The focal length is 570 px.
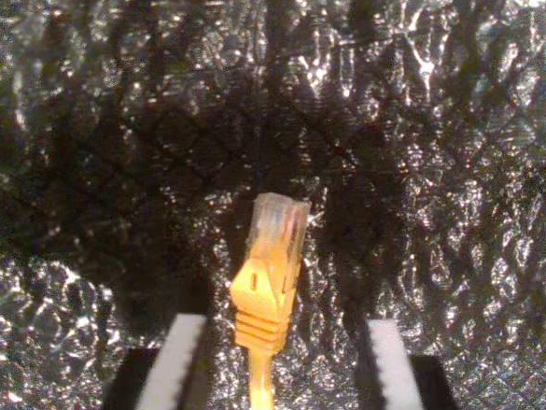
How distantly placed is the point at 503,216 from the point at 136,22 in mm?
99

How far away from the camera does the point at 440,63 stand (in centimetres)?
12.4

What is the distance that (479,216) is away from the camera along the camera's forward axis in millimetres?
143

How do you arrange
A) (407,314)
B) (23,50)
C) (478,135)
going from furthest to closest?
(407,314) → (478,135) → (23,50)

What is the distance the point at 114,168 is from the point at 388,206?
0.212 ft

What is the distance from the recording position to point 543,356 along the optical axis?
168 millimetres

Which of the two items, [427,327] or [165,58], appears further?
[427,327]

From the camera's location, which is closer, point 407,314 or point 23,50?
point 23,50

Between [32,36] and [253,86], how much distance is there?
0.043m

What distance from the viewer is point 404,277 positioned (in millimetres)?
149

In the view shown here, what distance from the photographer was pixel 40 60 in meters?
0.112

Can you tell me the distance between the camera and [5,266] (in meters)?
0.129

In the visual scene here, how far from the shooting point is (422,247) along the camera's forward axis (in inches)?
5.71

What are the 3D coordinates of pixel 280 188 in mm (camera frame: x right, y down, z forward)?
(2, -4, 132)

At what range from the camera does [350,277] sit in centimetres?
14.6

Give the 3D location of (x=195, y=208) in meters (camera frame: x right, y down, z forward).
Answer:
(-0.018, 0.001, 0.131)

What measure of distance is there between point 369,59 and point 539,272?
0.079m

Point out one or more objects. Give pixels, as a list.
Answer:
- clear plug [279,223]
